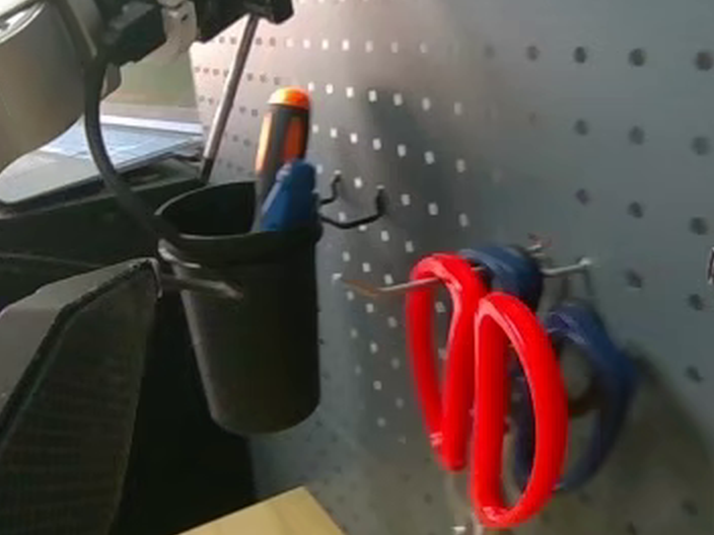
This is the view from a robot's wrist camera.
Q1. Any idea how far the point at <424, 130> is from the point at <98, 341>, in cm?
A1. 29.7 cm

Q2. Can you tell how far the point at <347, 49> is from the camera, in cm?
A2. 41.3 cm

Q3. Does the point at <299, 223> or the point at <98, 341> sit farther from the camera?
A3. The point at <299, 223>

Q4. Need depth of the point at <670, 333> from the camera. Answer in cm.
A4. 26.0 cm

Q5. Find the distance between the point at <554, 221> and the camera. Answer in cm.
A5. 29.9 cm

